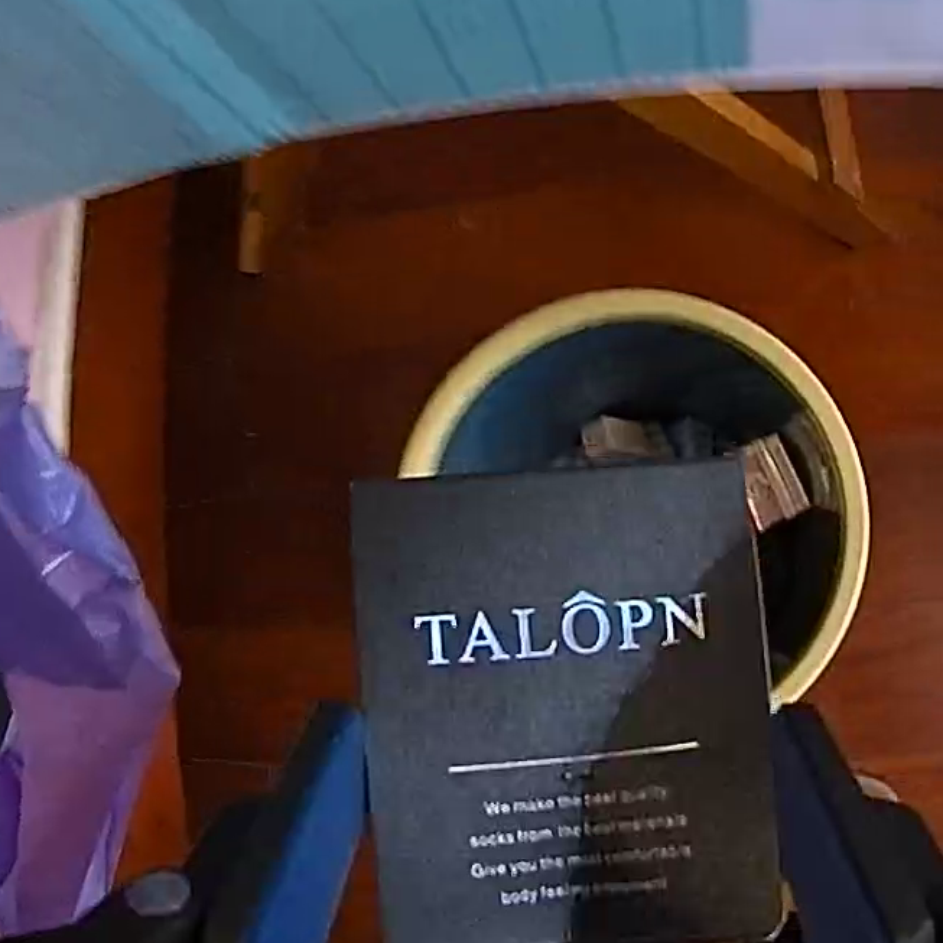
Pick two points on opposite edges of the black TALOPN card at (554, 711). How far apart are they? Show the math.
Real size ≈ 5.6 cm
Endpoints: (368, 724), (767, 697)
Size in the image = √((767 − 368)² + (724 − 697)²) = 400 px
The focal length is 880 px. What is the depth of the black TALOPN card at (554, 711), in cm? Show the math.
Depth = focal length × real size ÷ size in the image = 880 × 5.6 ÷ 400 = 12.3 cm
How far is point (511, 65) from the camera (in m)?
0.16
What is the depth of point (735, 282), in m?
0.67
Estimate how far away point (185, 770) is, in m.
0.73
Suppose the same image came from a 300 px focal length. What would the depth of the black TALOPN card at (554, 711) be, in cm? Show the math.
Depth = focal length × real size ÷ size in the image = 300 × 5.6 ÷ 400 = 4.2 cm
